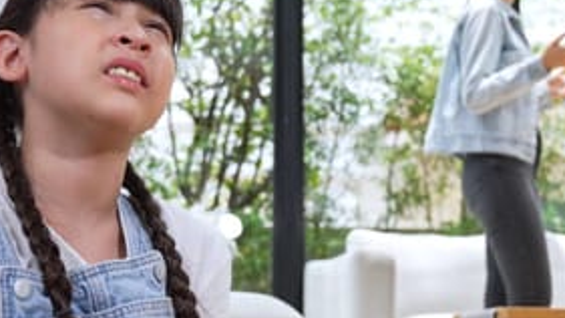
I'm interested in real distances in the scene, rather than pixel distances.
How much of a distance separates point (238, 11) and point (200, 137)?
53cm

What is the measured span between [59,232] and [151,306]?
0.39 ft

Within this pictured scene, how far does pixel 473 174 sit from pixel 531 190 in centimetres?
16

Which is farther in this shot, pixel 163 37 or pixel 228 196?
pixel 228 196

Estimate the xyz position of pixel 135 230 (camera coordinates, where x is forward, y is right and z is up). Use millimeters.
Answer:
(1217, -145, -70)

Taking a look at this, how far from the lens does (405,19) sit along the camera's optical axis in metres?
4.97

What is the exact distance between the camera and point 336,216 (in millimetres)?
4816

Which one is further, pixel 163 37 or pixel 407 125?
pixel 407 125

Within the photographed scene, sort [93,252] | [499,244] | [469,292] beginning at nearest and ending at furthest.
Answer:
1. [93,252]
2. [499,244]
3. [469,292]

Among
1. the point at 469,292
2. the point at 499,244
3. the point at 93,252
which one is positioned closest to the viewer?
the point at 93,252

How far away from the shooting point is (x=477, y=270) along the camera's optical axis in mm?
4433

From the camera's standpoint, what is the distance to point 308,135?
4.81m

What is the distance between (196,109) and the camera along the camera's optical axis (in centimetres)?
472

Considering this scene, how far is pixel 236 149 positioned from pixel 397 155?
0.65m

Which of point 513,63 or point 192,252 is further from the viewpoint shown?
point 513,63

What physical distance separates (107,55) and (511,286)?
7.40 ft

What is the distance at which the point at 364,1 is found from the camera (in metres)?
4.94

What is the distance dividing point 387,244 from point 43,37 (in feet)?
10.9

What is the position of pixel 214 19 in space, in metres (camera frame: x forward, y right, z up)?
(4.79, -0.27, 0.55)

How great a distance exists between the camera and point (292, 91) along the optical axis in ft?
15.7

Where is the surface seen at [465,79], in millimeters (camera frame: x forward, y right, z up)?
(3280, 485, 211)

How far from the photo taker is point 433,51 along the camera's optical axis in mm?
4979

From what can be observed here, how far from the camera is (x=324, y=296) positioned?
167 inches
